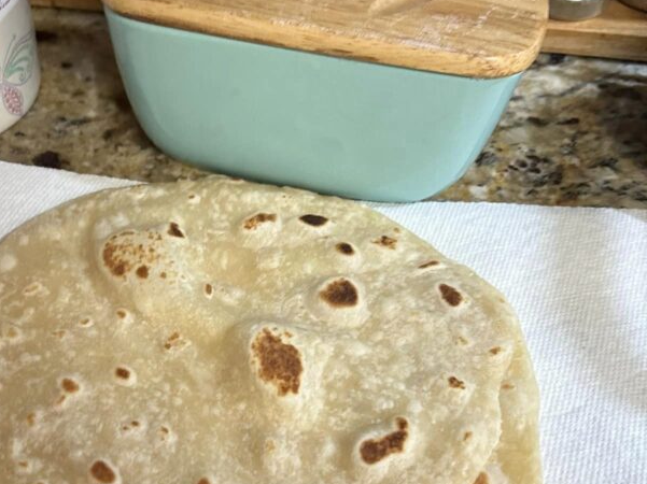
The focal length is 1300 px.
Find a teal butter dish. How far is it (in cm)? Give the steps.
Location: (321, 43)
Opposite edges: (106, 16), (529, 62)
Apparent span = sqrt((529 - 106)^2 + (62 - 16)^2) = 425 px
Real span: about 16.0 cm
Depth = focal length * real span / apparent span = 1300 * 16.0 / 425 = 48.9 cm
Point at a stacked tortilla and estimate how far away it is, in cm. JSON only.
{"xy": [255, 411], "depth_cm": 44.2}
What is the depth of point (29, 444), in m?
0.44
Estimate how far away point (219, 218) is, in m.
0.50
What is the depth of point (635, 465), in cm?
45.4
